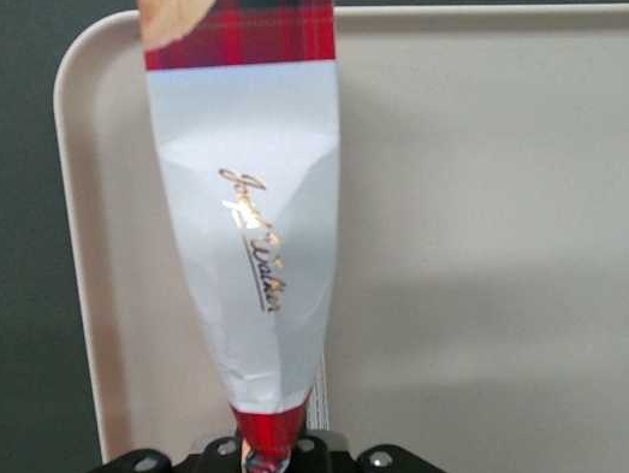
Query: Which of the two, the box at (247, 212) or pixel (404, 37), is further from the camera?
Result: Pixel (404, 37).
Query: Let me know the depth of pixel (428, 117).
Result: 194 millimetres.
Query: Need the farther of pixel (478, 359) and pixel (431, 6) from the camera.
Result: Pixel (478, 359).
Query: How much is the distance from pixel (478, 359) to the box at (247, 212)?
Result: 163 millimetres.
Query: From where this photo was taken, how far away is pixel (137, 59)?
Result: 180 millimetres.
